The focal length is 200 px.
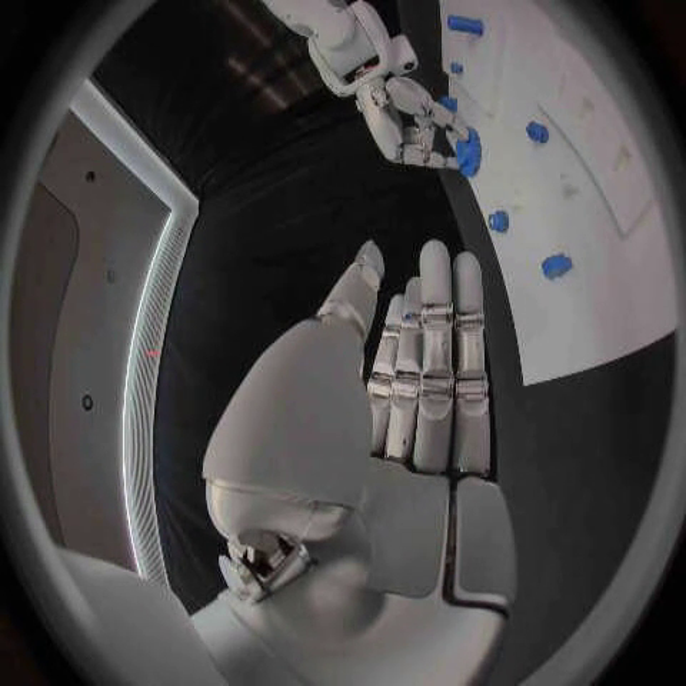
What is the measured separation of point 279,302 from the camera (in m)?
0.745

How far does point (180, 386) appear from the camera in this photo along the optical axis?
0.786m

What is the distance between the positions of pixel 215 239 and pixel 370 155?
100.0 cm

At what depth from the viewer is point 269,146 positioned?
101.7cm

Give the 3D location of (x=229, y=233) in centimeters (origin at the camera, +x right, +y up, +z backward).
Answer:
(-70.4, 52.8, -96.1)

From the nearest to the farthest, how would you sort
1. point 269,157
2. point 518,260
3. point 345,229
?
point 518,260 < point 345,229 < point 269,157

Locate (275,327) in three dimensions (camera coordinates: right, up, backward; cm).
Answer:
(-28.1, 5.2, -72.4)

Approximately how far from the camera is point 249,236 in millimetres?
896

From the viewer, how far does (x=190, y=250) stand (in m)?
1.064

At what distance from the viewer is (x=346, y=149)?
2.767 ft

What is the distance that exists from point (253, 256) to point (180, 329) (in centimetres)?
58.4

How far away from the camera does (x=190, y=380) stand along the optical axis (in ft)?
2.554

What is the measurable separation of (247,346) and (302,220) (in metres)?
0.506

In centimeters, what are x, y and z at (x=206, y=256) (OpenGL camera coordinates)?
(-87.9, 43.9, -97.5)

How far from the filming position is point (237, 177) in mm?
1110

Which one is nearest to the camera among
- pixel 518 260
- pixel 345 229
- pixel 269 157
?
pixel 518 260

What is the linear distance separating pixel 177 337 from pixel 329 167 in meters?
1.134

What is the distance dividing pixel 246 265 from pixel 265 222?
0.213 metres

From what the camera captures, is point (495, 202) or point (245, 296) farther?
point (245, 296)

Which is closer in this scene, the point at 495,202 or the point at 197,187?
the point at 495,202

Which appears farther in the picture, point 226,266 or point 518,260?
point 226,266

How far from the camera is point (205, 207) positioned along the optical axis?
3.823 feet

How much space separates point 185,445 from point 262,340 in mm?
615
